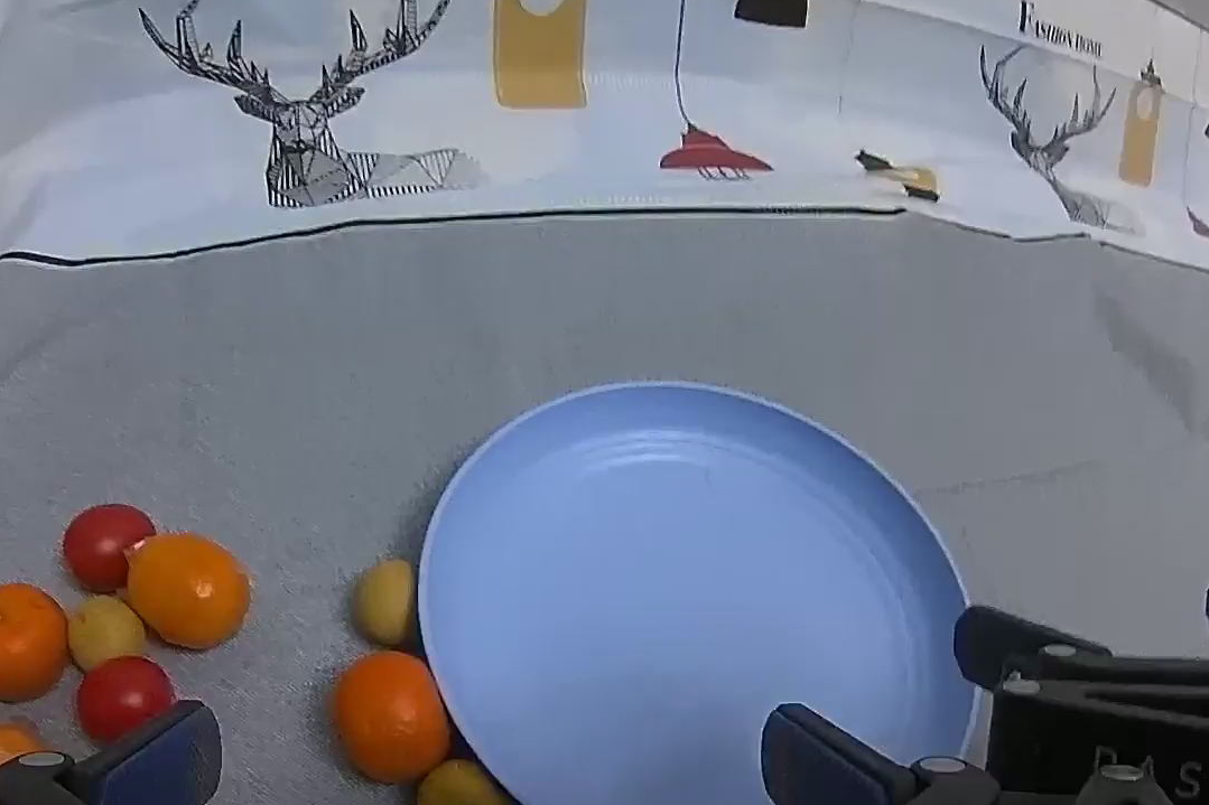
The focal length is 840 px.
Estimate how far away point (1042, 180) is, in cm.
56.8
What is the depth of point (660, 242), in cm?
42.9
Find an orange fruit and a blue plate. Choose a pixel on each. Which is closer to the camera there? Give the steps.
Orange fruit: at (391, 722), depth ~ 22.8 cm
Blue plate: at (645, 565), depth ~ 29.9 cm
Compare the depths: 22.8 < 29.9
Answer: orange fruit
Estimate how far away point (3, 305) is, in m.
0.343
